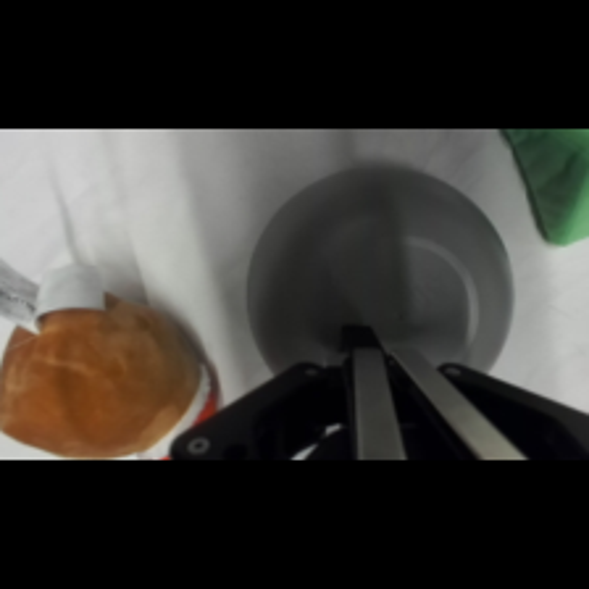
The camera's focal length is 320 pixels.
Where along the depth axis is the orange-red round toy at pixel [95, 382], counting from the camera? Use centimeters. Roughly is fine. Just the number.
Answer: 15
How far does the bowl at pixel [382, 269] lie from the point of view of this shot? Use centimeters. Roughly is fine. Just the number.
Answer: 16
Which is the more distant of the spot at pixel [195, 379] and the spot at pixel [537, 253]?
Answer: spot at pixel [537, 253]
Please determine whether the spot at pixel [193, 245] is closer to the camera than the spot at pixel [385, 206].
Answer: no
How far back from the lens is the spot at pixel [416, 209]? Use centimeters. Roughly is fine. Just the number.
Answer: 17
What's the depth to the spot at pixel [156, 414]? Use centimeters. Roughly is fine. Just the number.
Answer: 17
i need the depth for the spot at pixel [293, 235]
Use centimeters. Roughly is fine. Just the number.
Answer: 18
